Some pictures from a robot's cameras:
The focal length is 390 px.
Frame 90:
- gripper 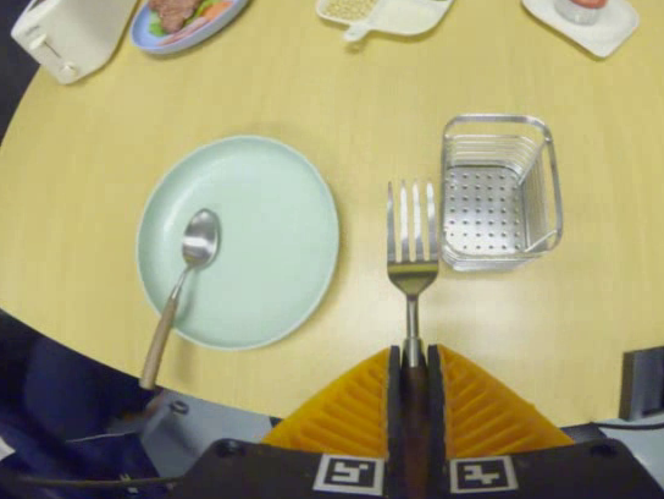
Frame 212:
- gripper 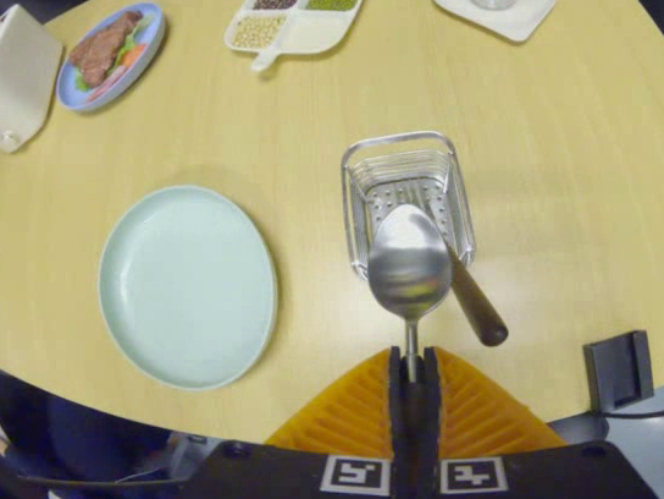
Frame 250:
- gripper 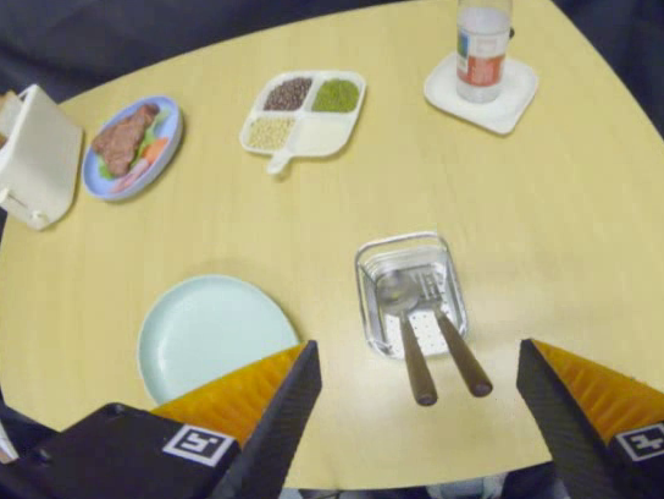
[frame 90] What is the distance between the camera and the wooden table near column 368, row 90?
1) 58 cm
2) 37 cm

2

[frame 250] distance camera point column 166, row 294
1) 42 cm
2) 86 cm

1

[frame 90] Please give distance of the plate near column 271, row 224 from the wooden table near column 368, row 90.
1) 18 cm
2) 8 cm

1

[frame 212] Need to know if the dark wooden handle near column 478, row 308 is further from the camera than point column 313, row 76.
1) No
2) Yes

1

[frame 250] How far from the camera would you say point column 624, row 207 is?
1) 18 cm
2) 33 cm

2

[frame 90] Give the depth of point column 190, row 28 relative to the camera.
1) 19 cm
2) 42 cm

2

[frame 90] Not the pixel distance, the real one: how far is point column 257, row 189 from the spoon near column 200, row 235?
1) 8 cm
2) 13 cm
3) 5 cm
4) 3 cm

1

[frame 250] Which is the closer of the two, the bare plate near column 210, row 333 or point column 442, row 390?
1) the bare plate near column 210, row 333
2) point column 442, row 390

2

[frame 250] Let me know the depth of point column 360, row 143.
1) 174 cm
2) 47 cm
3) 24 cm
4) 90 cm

2

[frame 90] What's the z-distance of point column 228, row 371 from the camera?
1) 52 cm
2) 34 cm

2

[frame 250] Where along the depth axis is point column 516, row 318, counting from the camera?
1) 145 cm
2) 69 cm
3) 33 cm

3

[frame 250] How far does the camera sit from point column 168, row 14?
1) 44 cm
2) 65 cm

2

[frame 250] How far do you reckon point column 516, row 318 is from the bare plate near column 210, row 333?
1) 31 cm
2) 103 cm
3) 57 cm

1

